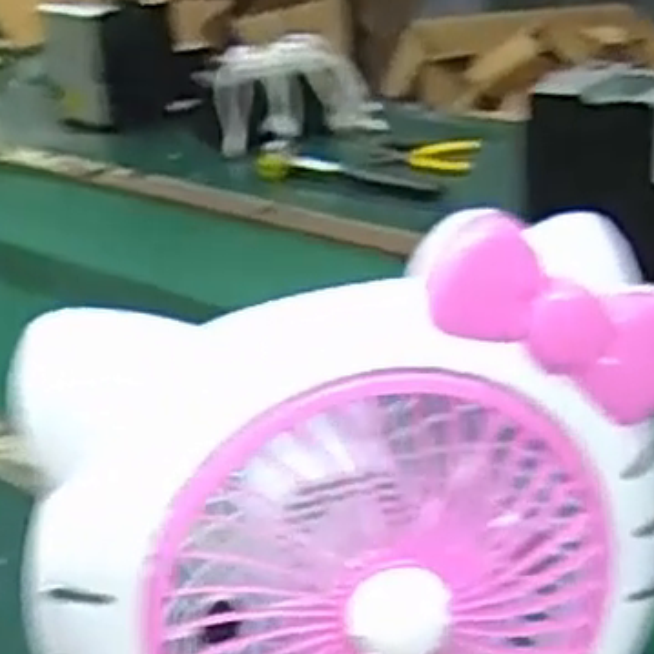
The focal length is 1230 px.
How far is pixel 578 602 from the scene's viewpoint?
0.491 metres

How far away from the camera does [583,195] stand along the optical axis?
107.7 cm

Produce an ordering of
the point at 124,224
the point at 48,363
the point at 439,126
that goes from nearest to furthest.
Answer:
1. the point at 48,363
2. the point at 124,224
3. the point at 439,126

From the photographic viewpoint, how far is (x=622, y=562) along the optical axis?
50.3cm

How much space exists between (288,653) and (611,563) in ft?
0.445

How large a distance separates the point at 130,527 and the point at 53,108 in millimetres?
1395

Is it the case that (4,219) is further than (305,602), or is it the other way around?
(4,219)

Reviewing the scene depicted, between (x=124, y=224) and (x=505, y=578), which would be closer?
(x=505, y=578)

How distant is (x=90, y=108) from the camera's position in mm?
1622

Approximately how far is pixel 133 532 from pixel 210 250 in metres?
0.836

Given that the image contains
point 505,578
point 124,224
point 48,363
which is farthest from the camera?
point 124,224

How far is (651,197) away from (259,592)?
2.276ft

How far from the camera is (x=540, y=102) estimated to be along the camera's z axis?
105.9 cm

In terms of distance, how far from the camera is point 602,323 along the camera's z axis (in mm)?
463

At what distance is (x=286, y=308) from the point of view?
449 mm

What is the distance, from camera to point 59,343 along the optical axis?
43.4 cm

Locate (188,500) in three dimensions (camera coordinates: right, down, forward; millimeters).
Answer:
(-50, 62, 440)

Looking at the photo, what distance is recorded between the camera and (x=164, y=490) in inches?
17.22

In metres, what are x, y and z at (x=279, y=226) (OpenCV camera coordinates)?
(-0.048, -0.101, 1.262)

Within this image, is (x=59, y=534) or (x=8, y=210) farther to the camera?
(x=8, y=210)

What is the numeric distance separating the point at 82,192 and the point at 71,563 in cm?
101.4

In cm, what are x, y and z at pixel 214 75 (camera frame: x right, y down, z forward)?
(-13.2, -29.3, 147.1)

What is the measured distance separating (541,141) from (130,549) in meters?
0.724
